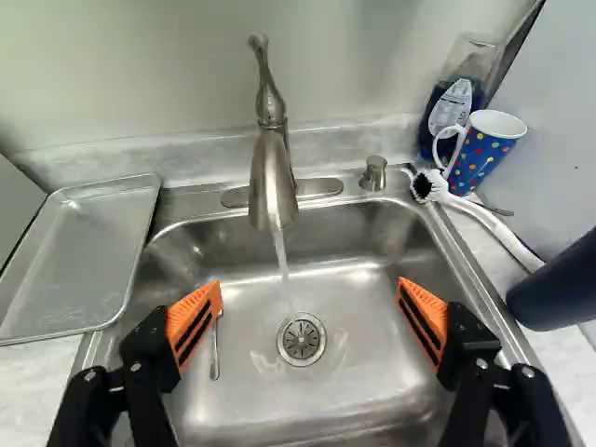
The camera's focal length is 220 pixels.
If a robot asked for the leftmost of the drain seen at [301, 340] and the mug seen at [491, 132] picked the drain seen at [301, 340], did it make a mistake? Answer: No
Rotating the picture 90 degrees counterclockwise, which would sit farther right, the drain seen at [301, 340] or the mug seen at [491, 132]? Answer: The drain
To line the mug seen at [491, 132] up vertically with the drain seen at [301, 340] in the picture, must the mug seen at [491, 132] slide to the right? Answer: No
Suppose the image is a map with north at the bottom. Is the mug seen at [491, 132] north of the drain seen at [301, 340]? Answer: No
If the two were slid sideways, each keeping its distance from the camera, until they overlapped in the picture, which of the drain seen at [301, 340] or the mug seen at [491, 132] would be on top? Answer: The mug
